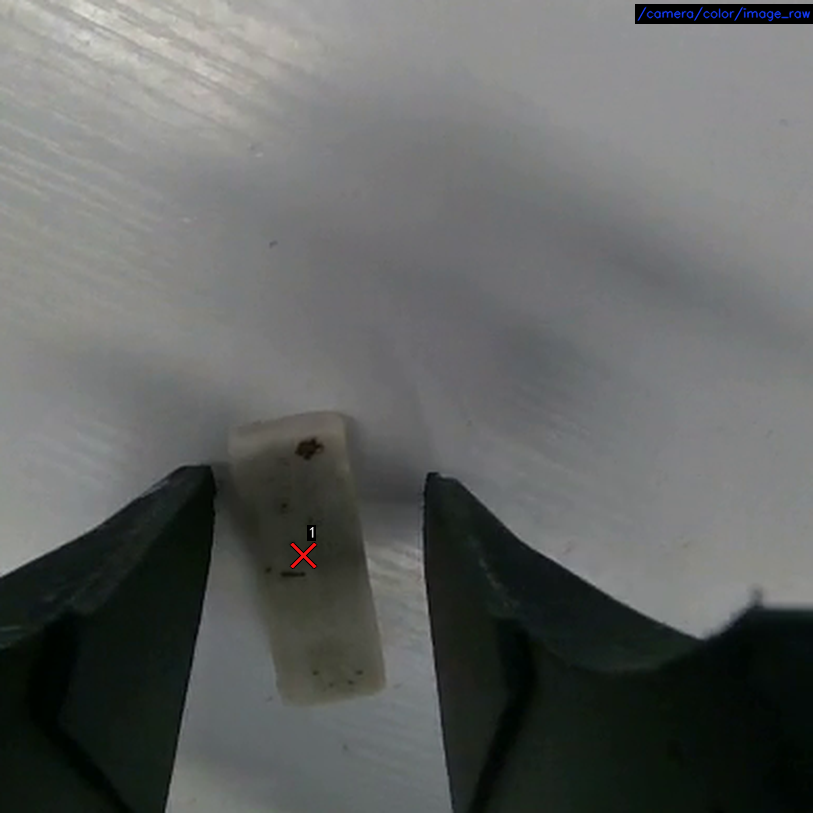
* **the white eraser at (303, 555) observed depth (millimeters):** 145
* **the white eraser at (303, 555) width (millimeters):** 19
